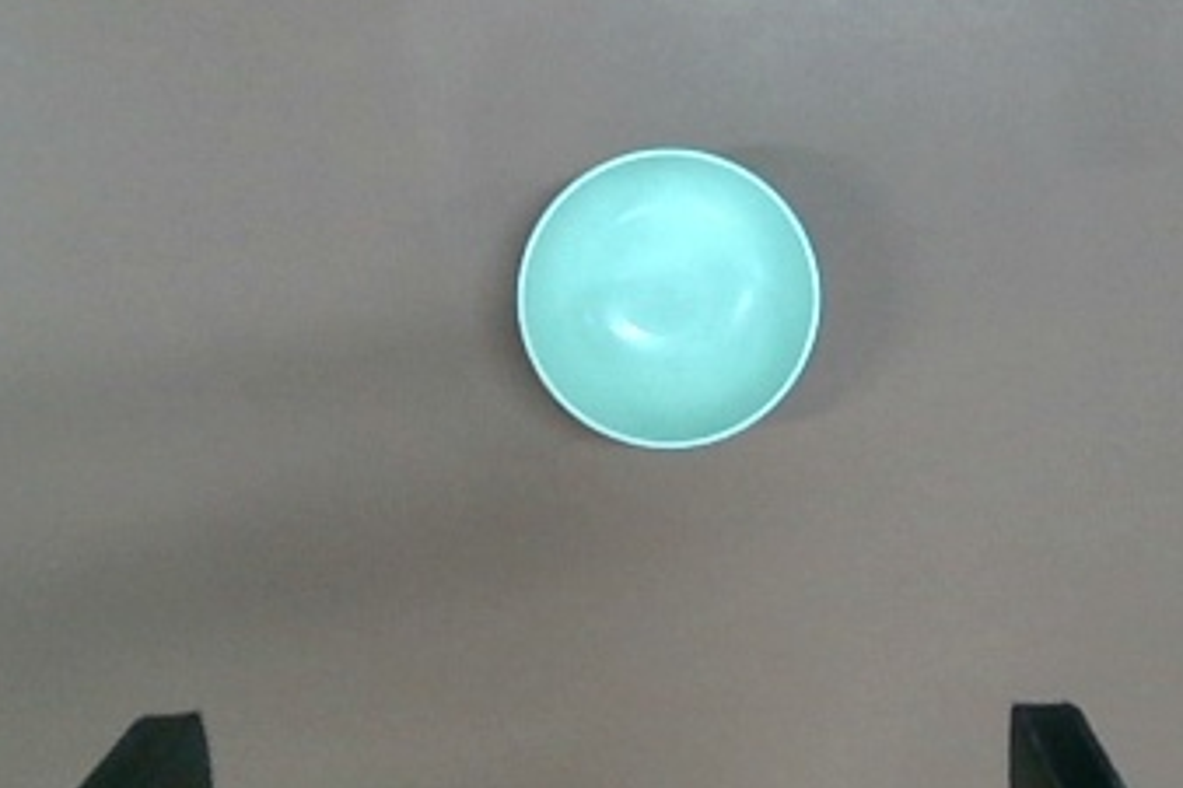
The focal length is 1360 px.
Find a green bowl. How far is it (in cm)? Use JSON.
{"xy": [666, 302], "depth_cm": 64.0}
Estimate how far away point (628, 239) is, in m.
0.636
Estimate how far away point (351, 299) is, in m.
0.647
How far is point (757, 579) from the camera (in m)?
0.662
